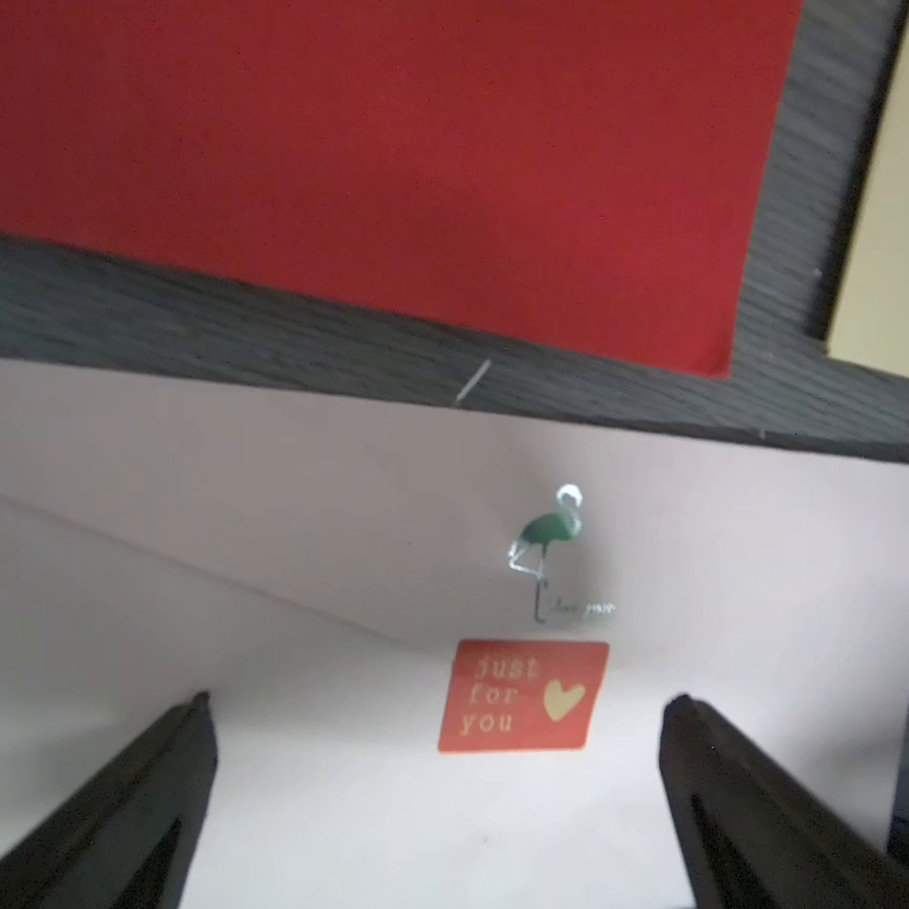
### How far is the pale pink paper envelope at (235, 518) in front of your fingers, counting only the gripper's forward direction?
Approximately 0.9 centimeters

### Compared with the jaws, is the pale pink paper envelope on the left or the right?
Left

